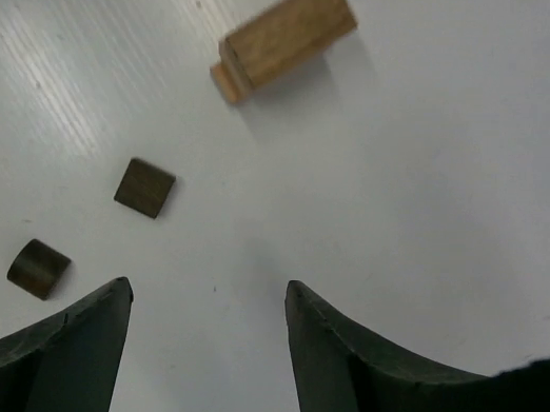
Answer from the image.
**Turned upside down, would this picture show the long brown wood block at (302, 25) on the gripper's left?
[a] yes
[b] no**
a

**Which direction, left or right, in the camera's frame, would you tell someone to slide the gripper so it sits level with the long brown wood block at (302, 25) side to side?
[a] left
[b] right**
b

